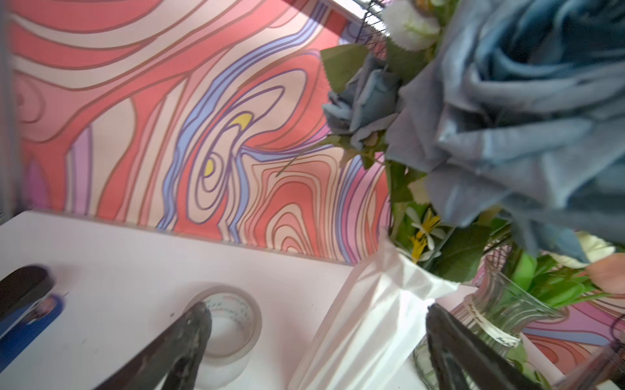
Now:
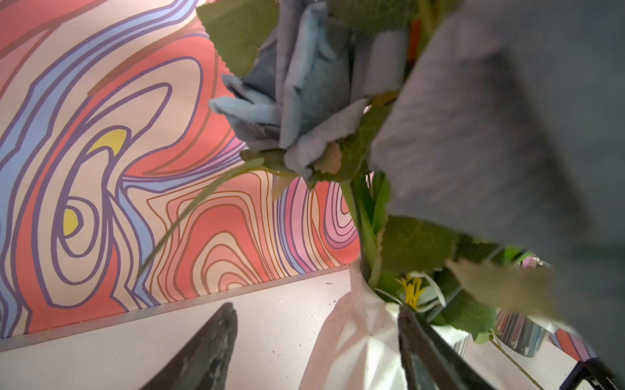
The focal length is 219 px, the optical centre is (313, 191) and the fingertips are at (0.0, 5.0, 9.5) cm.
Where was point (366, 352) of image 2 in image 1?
[378, 281]
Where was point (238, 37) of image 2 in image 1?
[340, 67]
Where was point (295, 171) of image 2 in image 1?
[354, 146]
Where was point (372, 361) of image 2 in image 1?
[381, 287]
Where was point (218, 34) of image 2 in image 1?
[328, 68]
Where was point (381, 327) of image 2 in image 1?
[391, 264]
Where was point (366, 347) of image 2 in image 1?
[379, 278]
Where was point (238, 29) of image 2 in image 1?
[341, 63]
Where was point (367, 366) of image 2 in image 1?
[377, 290]
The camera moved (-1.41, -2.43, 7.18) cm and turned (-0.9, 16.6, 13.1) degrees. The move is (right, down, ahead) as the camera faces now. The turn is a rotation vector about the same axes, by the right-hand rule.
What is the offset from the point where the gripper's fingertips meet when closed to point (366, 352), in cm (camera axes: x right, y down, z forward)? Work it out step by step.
Match in image 1: (378, 281)
Lens distortion: small
Without the rotation = (378, 281) rotated by (0.9, -16.6, -13.1) degrees = (330, 263)
Parallax in y = 263 - 352 = -89 px
Pixels from centre = 263 - 191 = 72 px
Depth = (focal length * move down - pixels from centre * move ahead) / parallax = (219 * (-2.43) - 72 * 7.18) / (-89) = (-532.17 - 516.96) / (-89) = -1049.13 / (-89) = 11.8 cm
Right of the camera ≈ 2.8 cm
Down from the camera ≈ 8.2 cm
Offset = (right, down, depth) - fingertips = (2.8, 8.2, 11.8) - (0.0, 5.0, 9.5) = (2.8, 3.2, 2.3) cm
Would closing now pinch that exact spot? no
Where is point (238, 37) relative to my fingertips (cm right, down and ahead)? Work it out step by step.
Match in image 1: (340, 67)
Lens distortion: small, but non-square pixels can throw off triangulation
Estimated depth ≈ 10.2 cm
Right of the camera ≈ -3.5 cm
Down from the camera ≈ -6.8 cm
Offset = (right, down, depth) - fingertips = (-3.5, -6.8, 10.2) - (0.0, 5.0, 9.5) = (-3.5, -11.8, 0.7) cm
Would closing now pinch that exact spot? no
